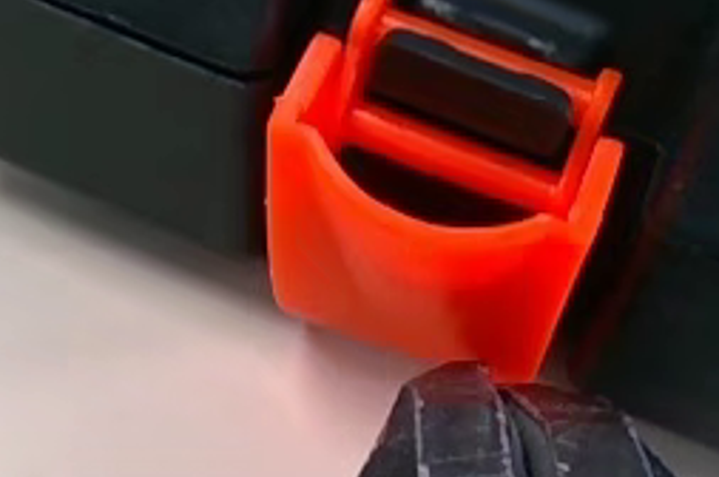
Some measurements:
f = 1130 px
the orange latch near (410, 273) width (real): 2.7 cm
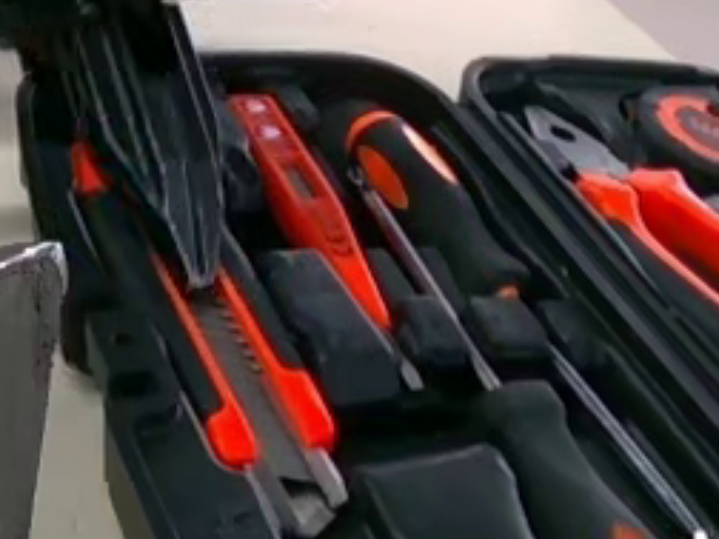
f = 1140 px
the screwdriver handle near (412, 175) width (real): 2.0 cm
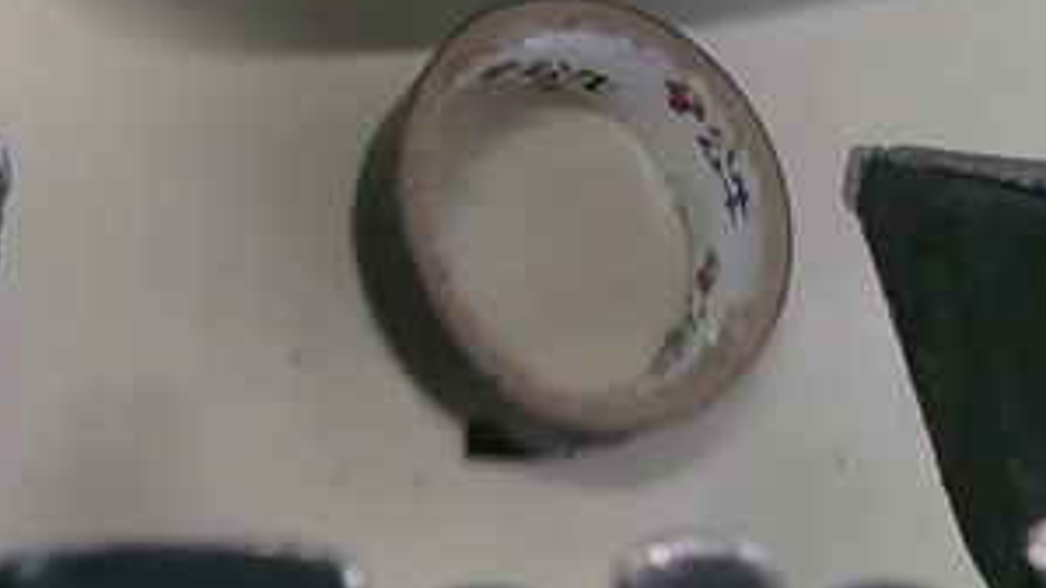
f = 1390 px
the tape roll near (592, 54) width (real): 5.2 cm
